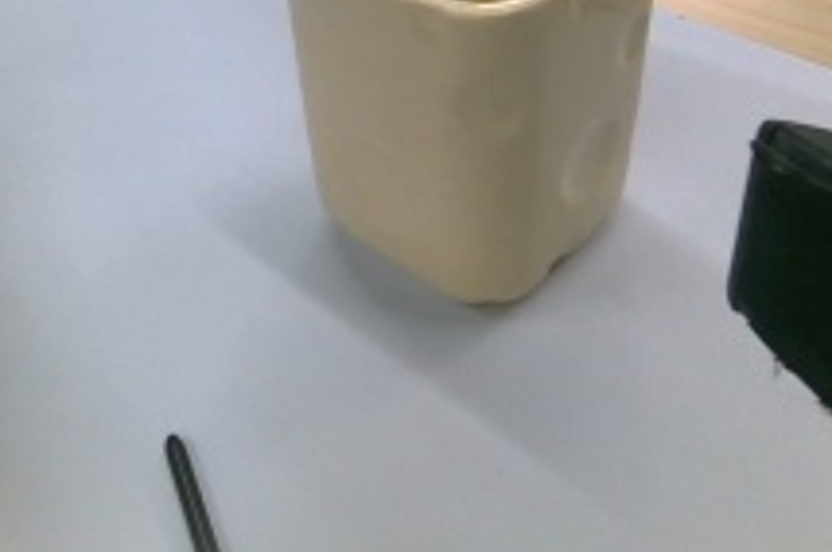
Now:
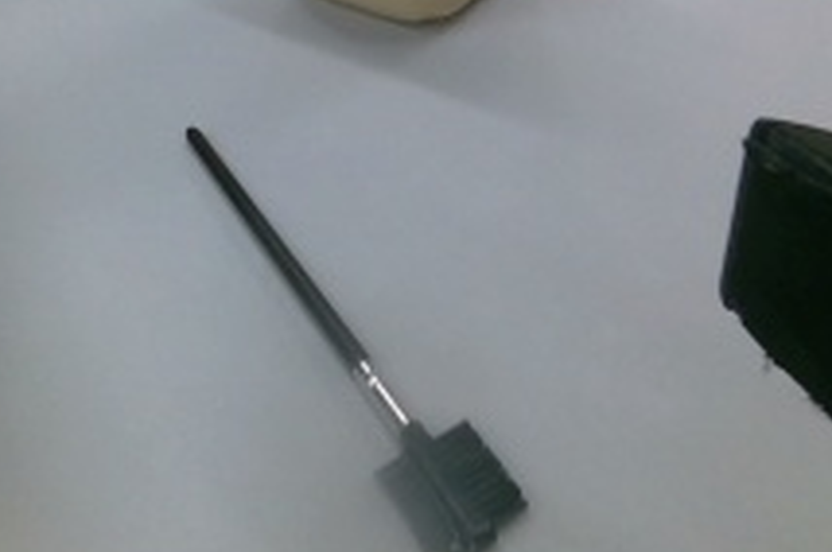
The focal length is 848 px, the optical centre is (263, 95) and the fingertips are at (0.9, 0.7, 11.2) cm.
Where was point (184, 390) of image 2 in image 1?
out of view
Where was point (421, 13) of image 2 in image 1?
[478, 296]
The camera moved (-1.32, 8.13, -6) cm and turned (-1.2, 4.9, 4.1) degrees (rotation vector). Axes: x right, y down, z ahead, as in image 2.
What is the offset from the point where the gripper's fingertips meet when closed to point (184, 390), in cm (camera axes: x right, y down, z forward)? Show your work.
In image 1: out of view, so can't triangulate
Depth by eye: about 21.7 cm
Right of the camera = (x - centre x) * depth / focal length = (184 - 263) * 21.7 / 848 = -2.0 cm
Down from the camera = (y - centre y) * depth / focal length = (390 - 95) * 21.7 / 848 = 7.5 cm
Offset = (right, down, depth) - fingertips = (-2.0, 7.5, 21.7) - (0.9, 0.7, 11.2) = (-2.9, 6.8, 10.5) cm
Between the fingers? no
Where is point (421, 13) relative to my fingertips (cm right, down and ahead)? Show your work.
In image 1: (478, 296)
Lens distortion: small
Without the rotation = (478, 296) rotated by (1.2, -4.9, -4.1) degrees = (414, 261)
Disparity in y = 261 - 13 = 248 px
Pixels from centre = 261 - 95 = 166 px
Depth = (focal length * move down - pixels from centre * move ahead) / disparity = (848 * 8.13 - 166 * (-6)) / 248 = (6894.24 - (-996)) / 248 = 7890.24 / 248 = 31.8 cm
Right of the camera = (x - centre x) * depth / focal length = (421 - 263) * 31.8 / 848 = 5.9 cm
Down from the camera = (y - centre y) * depth / focal length = (13 - 95) * 31.8 / 848 = -3.1 cm
Offset = (right, down, depth) - fingertips = (5.9, -3.1, 31.8) - (0.9, 0.7, 11.2) = (5.0, -3.8, 20.6) cm
Between the fingers? no
